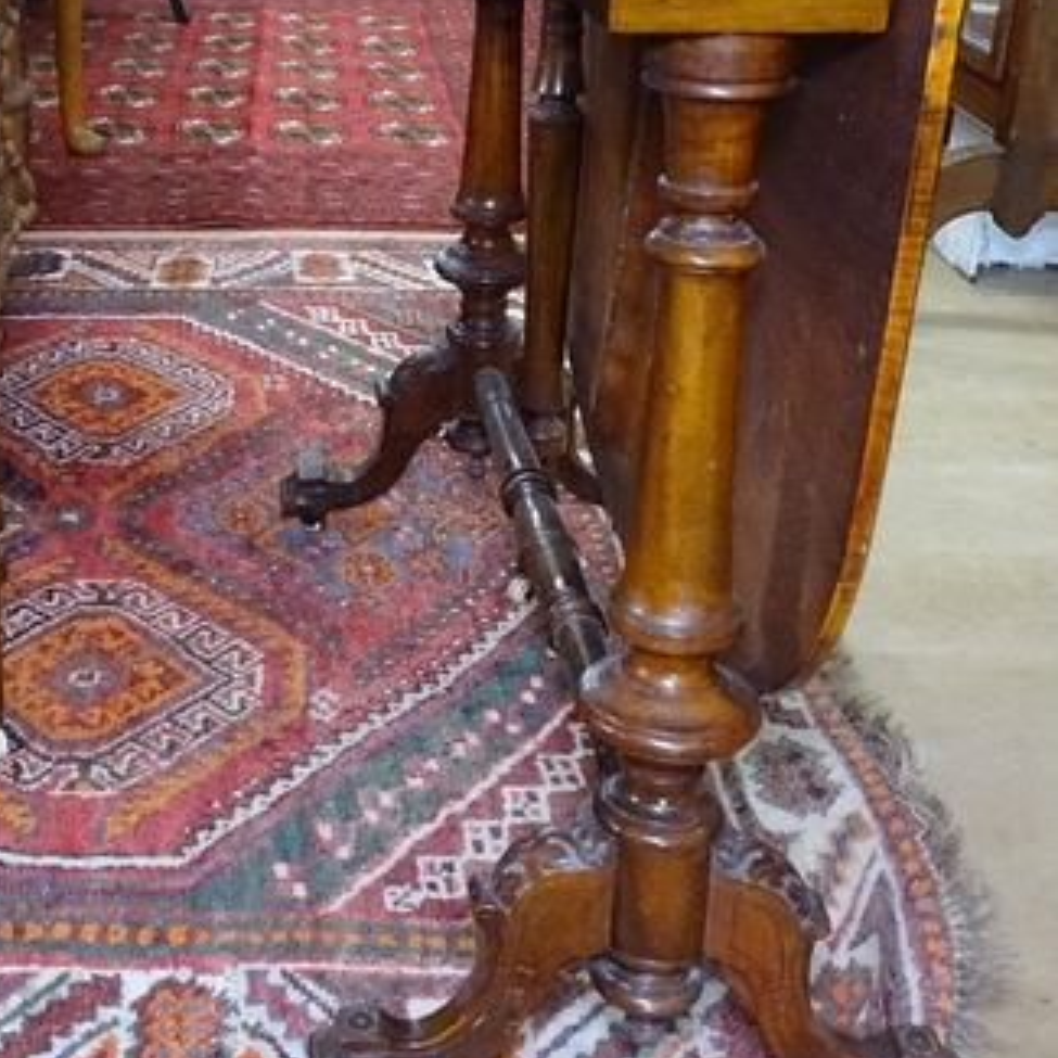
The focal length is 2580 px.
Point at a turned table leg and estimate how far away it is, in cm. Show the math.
Pixel: (662, 711)
Edges: (633, 1014), (730, 37)
Size in the image = sqrt((730 - 633)**2 + (1014 - 37)**2) = 982 px
True size ~ 53.0 cm
Distance = focal length * true size / size in the image = 2580 * 53.0 / 982 = 139.2 cm
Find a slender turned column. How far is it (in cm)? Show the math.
Pixel: (678, 535)
Edges: (649, 1014), (717, 37)
Size in the image = sqrt((717 - 649)**2 + (1014 - 37)**2) = 979 px
True size ~ 51.0 cm
Distance = focal length * true size / size in the image = 2580 * 51.0 / 979 = 134.4 cm
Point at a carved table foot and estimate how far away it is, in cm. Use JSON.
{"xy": [499, 984], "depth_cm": 141.7}
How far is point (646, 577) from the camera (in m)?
1.35
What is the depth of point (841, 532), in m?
1.30
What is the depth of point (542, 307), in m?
1.90
